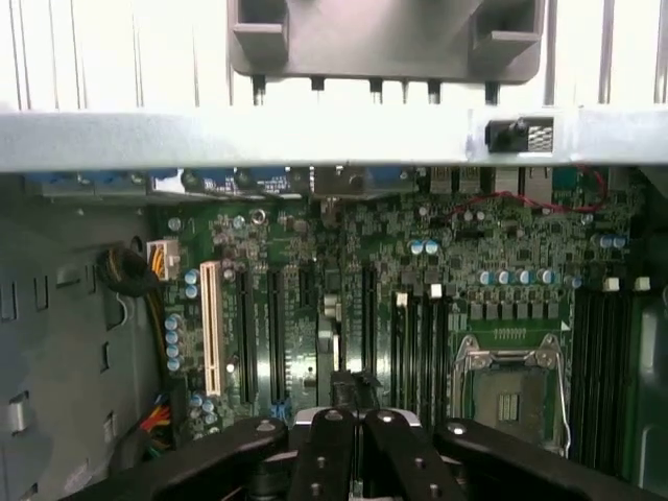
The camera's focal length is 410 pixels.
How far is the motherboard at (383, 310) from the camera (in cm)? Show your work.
Real size ≈ 27.5 cm
Opposite edges: (165, 310), (575, 310)
Apparent size = 575 - 165 = 410 px
Distance = focal length · real size / apparent size = 410 · 27.5 / 410 = 27.5 cm
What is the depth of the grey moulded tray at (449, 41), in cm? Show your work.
Real size ≈ 19.2 cm
Opposite edges: (230, 41), (540, 41)
Apparent size = 540 - 230 = 310 px
Distance = focal length · real size / apparent size = 410 · 19.2 / 310 = 25.4 cm
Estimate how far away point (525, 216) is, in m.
0.27
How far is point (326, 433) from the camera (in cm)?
10.0
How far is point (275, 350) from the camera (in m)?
0.27
